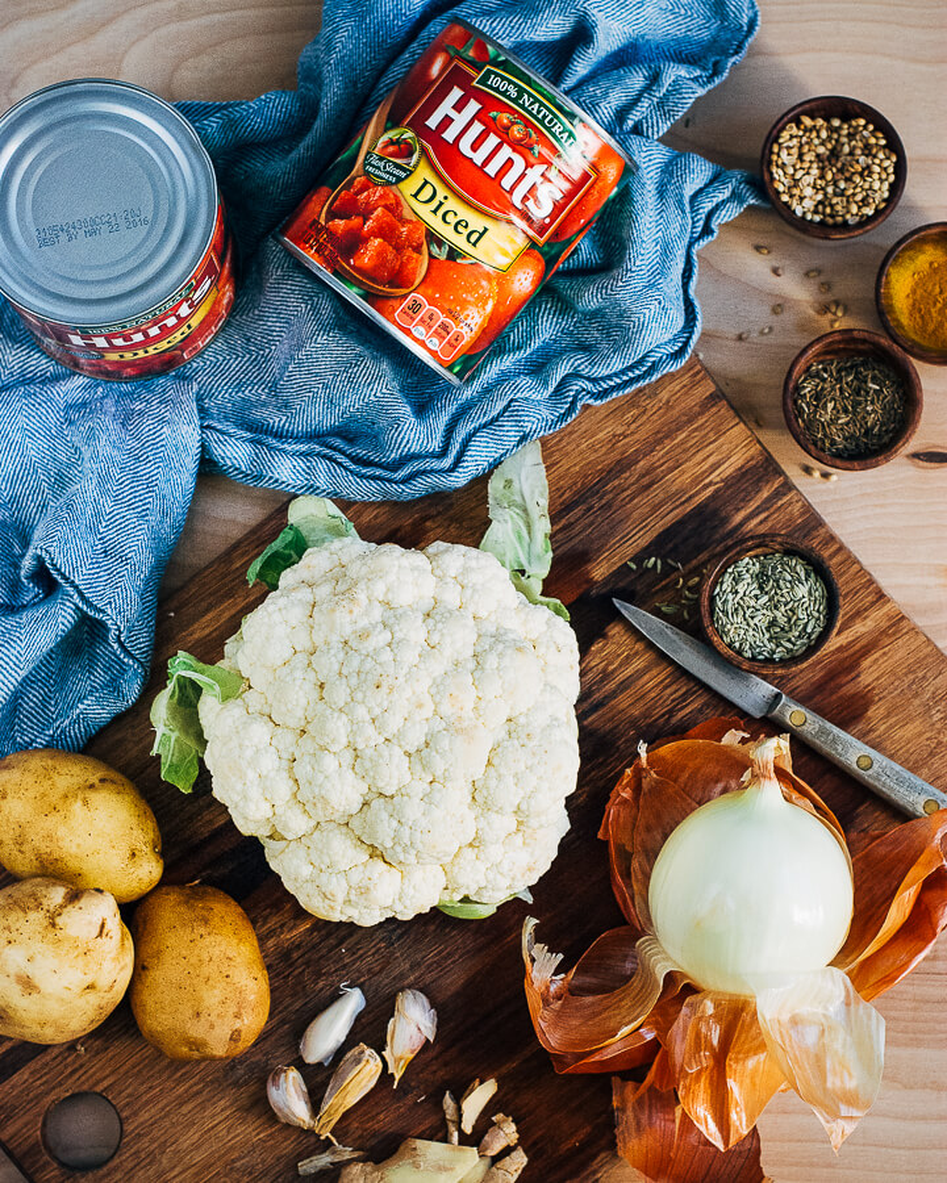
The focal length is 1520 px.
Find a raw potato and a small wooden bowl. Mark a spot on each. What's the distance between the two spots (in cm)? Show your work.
Raw potato: pixel (197, 974), depth ≈ 61.9 cm
Small wooden bowl: pixel (842, 113), depth ≈ 67.2 cm
Offset across the image ≈ 46.0 cm
Depth offset = 67.2 − 61.9 = 5.3 cm
Total distance = √(offset across the image² + depth offset²) = √(46.0² + 5.3²) = 46.3 cm
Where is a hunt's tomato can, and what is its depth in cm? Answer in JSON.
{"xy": [457, 200], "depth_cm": 61.2}
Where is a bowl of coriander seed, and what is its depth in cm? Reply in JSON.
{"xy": [833, 167], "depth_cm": 66.9}
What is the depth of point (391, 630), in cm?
60.9
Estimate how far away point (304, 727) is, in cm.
61.3
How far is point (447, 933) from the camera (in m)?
0.661
